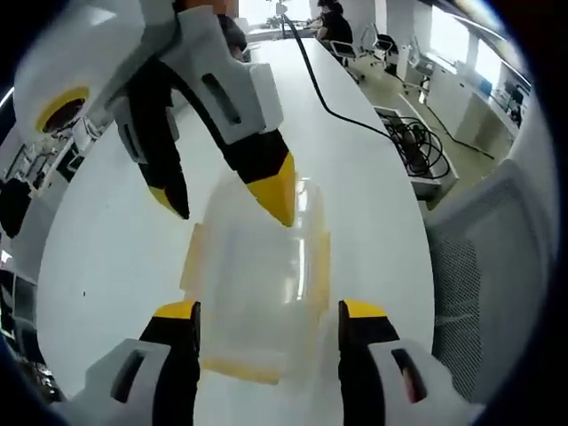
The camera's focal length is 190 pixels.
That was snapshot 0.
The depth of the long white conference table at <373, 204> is 9.2 inches.
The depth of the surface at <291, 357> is 6.2 inches.
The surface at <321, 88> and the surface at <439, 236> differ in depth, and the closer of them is the surface at <439, 236>.
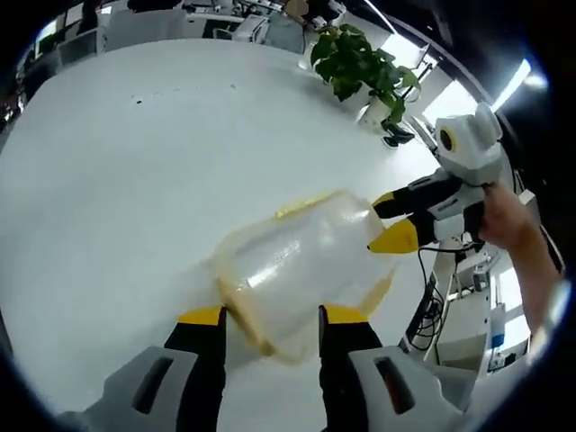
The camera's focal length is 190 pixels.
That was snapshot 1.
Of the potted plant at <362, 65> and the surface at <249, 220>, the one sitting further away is the potted plant at <362, 65>.
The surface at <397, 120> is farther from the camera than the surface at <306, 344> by 12.6 inches.
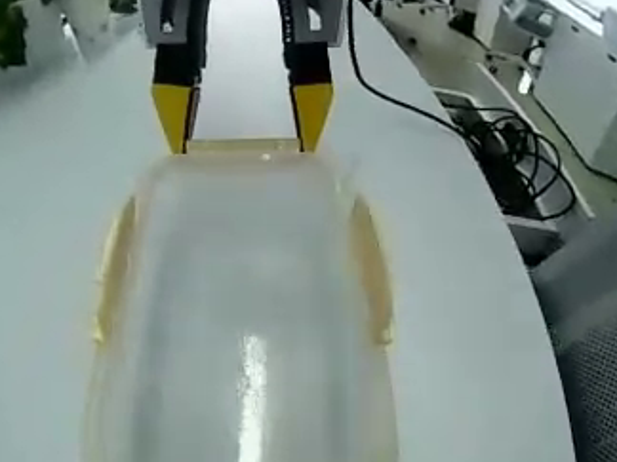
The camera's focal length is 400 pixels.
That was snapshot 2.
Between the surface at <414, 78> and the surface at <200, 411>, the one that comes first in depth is the surface at <200, 411>.
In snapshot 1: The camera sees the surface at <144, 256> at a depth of 6.0 inches.
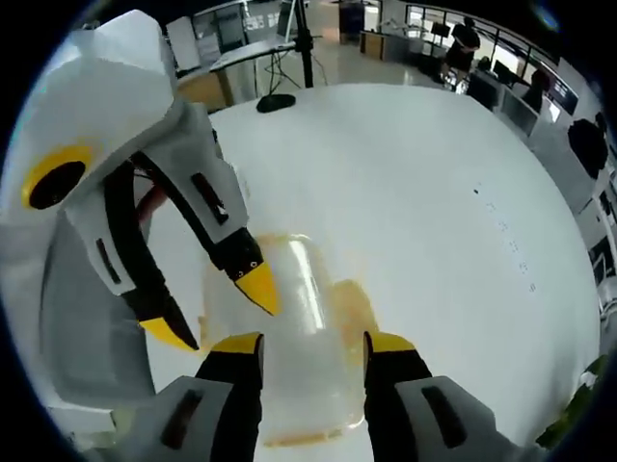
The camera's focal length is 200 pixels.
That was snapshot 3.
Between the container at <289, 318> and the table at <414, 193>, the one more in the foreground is the container.
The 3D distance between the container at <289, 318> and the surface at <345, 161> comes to 10.1 inches.
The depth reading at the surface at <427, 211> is 10.5 inches.
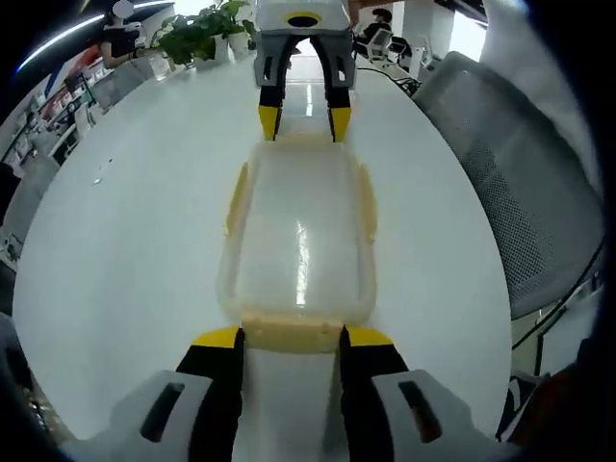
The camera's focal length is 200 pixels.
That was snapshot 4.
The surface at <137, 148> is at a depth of 9.9 inches.
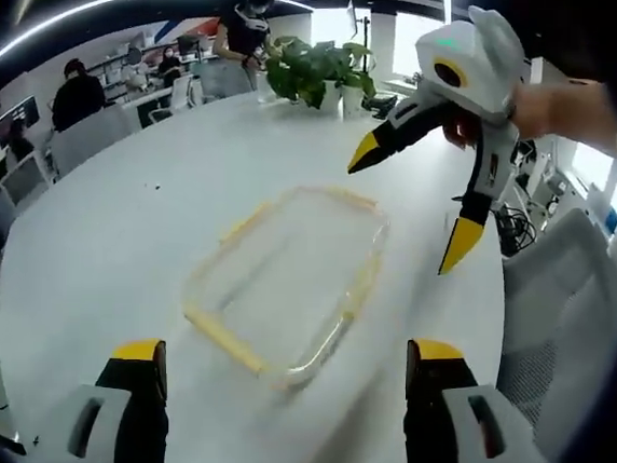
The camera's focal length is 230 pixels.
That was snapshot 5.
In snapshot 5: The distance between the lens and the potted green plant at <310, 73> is 22.4 inches.
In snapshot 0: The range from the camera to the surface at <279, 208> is 3.9 inches.
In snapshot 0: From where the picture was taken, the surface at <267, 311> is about 7.4 inches away.
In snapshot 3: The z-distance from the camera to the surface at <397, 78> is 95.7 inches.
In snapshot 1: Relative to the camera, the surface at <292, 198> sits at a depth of 10.2 inches.
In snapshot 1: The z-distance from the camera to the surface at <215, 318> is 3.5 inches.
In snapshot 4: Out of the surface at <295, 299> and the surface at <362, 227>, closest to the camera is the surface at <295, 299>.
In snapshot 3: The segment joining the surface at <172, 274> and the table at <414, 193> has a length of 15.1 inches.
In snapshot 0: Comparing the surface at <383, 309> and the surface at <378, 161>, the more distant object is the surface at <378, 161>.
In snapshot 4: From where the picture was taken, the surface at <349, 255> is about 6.0 inches away.
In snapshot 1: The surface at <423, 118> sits 115.5 inches from the camera.
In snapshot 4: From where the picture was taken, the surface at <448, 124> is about 10.4 inches away.
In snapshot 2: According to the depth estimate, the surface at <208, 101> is 15.8 inches from the camera.
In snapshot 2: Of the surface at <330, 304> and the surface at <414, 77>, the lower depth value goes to the surface at <330, 304>.
